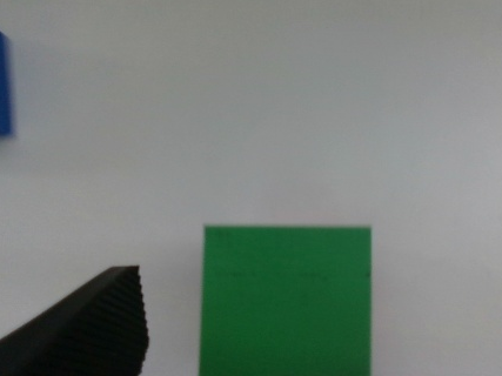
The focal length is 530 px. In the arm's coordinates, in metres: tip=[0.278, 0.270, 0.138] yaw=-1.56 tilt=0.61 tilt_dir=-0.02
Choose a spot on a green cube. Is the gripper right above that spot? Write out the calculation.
Green cube: at (285, 323)
Where the gripper would land: (329, 309)
Offset right in the picture: about -0.013 m
Offset up in the picture: about -0.004 m
Picture right, in the arm's axes = (cos(yaw), sin(yaw)) = (cos(-1.56), sin(-1.56)) = (0.011, -1.000)
Picture up, in the arm's axes = (-sin(yaw), cos(yaw)) = (1.000, 0.011)
Move = offset right * picture right + offset up * picture up = -0.013 * (0.011, -1.000) + (-0.004) * (1.000, 0.011) = (-0.004, 0.013) m
New position = tip + move = (0.278, 0.270) + (-0.004, 0.013) = (0.274, 0.283) m
Length of the move = sqrt((-0.004)^2 + 0.013^2) = 0.014 m
Lined up (within 0.02 m)? 0.014 < 0.02, so yes
